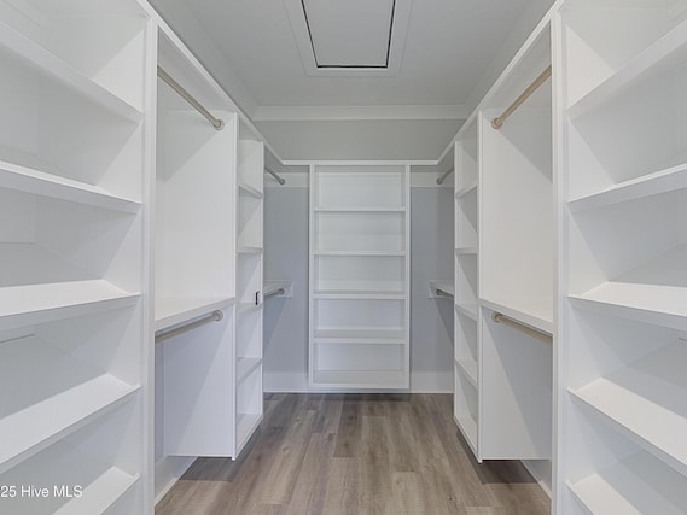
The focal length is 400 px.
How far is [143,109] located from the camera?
1.13 meters

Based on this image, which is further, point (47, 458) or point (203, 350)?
point (203, 350)

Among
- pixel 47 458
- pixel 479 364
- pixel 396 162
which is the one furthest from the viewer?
pixel 396 162

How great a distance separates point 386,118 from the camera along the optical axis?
10.6ft

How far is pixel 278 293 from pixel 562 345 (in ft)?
7.60

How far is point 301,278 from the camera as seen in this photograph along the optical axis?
327cm

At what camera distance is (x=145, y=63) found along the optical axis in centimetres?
114

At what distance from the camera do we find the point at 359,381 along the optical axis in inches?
114

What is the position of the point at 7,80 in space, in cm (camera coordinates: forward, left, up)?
(105, 85, 45)

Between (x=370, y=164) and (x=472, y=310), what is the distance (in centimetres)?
134

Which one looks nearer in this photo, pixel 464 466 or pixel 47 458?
pixel 47 458

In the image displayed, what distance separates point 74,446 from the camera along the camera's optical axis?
1.12 m

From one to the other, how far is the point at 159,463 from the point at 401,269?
2004mm

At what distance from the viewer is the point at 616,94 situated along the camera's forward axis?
3.04 ft

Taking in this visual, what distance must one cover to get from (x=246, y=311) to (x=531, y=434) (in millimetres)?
1551

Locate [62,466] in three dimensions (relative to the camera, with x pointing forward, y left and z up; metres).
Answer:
(1.07, 0.72, -0.54)

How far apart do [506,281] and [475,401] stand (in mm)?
818

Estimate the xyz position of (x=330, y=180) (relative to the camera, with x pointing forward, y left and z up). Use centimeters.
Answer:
(322, 10, 62)

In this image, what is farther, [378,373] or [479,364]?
[378,373]

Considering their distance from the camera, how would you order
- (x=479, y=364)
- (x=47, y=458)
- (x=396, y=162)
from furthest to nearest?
1. (x=396, y=162)
2. (x=479, y=364)
3. (x=47, y=458)

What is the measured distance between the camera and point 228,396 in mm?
1903

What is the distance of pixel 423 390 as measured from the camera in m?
3.19

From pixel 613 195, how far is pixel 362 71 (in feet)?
6.96
